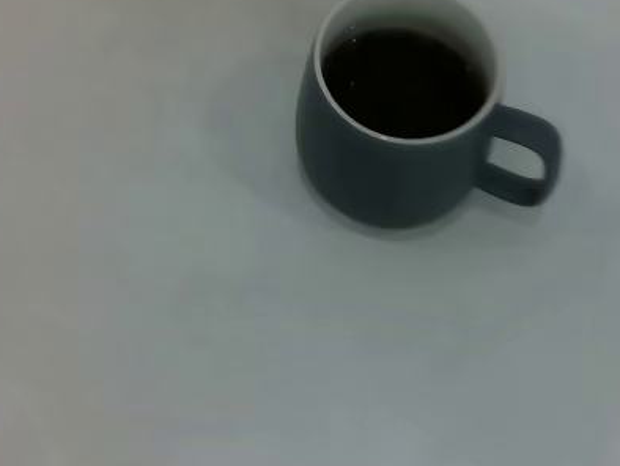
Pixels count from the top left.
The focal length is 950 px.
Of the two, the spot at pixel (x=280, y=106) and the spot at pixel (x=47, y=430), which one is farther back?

the spot at pixel (x=280, y=106)

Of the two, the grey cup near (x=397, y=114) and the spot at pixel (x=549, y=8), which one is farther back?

the spot at pixel (x=549, y=8)

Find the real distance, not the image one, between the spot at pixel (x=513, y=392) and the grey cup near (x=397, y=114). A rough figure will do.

14 cm

